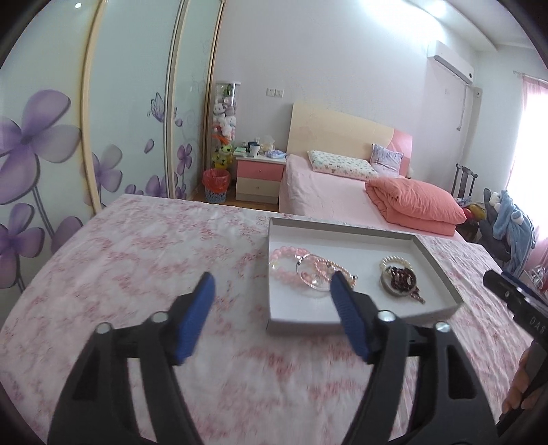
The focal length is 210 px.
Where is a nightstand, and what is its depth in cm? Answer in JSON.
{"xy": [259, 175], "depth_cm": 196.1}
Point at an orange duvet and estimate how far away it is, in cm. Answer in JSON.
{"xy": [408, 203], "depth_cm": 108.6}
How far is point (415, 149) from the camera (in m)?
2.09
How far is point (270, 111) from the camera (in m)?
1.96
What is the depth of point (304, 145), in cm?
206.8
